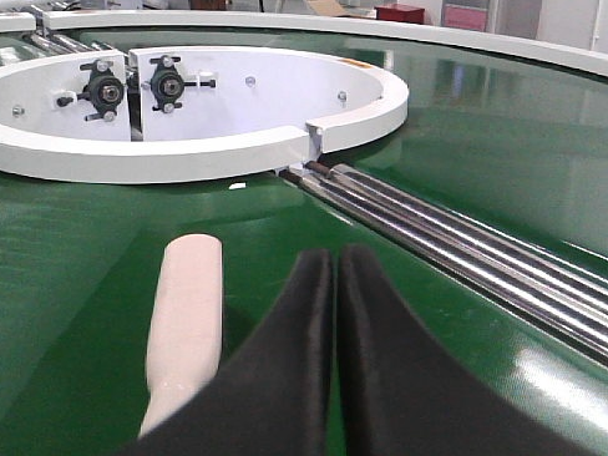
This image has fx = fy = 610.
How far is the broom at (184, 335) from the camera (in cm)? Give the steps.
Real size ≈ 4.1 cm
Edges: (148, 332), (222, 340)
Size in the image = sqrt((222 - 148)^2 + (340 - 332)^2) = 74 px
Distance from the camera = focal length * real size / size in the image = 610 * 4.1 / 74 = 33.8 cm
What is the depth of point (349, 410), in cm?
10.0
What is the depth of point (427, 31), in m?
1.58
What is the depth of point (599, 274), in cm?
50.4
